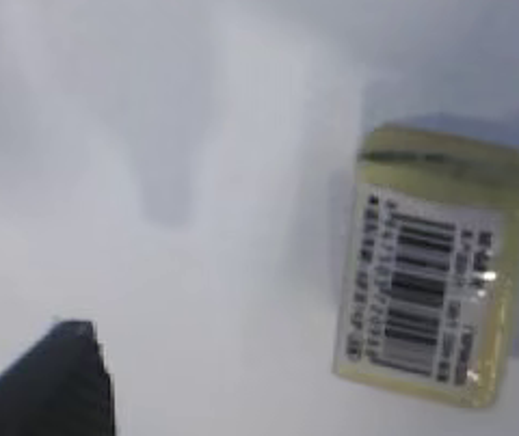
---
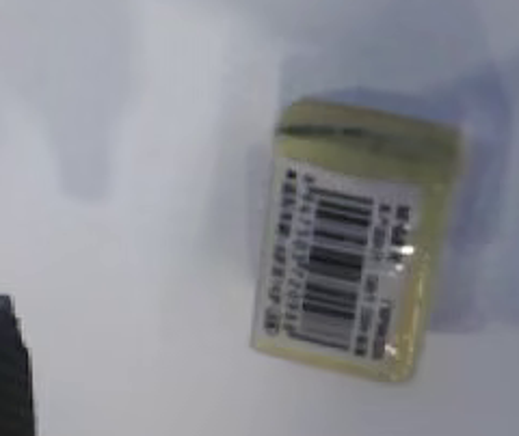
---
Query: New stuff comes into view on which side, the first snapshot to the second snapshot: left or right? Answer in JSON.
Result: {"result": "right"}
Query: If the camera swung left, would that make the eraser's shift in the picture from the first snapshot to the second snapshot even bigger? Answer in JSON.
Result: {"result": "no"}
